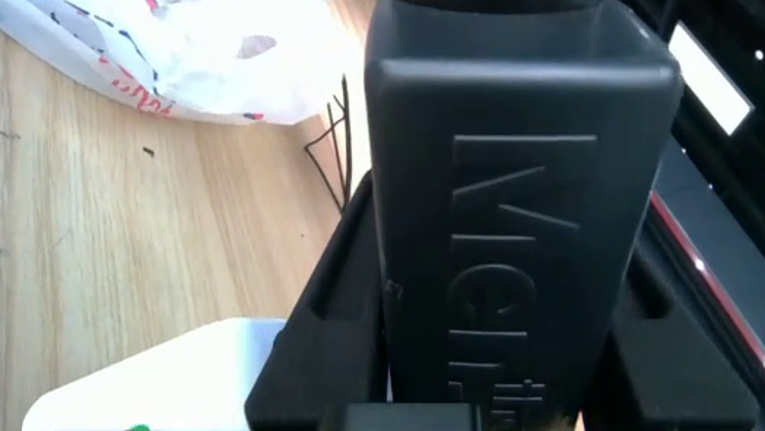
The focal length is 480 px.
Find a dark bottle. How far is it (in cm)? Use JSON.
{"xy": [523, 79], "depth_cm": 5.1}
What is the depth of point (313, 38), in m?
0.294
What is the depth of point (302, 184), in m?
0.407
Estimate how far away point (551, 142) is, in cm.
5.5
